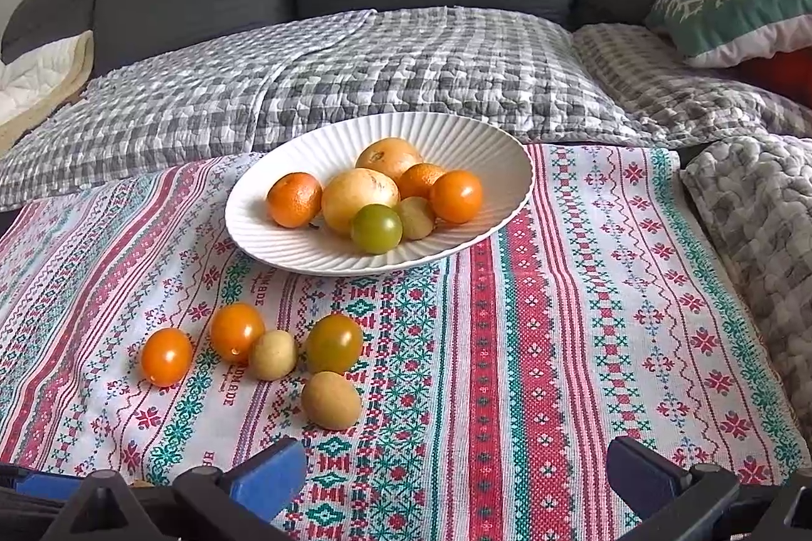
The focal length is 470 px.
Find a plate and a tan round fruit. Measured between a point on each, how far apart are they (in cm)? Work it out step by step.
Plate: at (454, 142), depth ≈ 34.7 cm
Tan round fruit: at (360, 188), depth ≈ 26.8 cm
Offset across the image ≈ 8.4 cm
Depth offset = 34.7 - 26.8 = 7.9 cm
Total distance = sqrt(offset across the image^2 + depth offset^2) = sqrt(8.4^2 + 7.9^2) = 11.5 cm
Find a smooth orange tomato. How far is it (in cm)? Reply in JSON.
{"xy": [165, 360], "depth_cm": 22.3}
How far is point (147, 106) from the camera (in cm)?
42.1
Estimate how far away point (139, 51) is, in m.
0.74
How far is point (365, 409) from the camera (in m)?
0.22
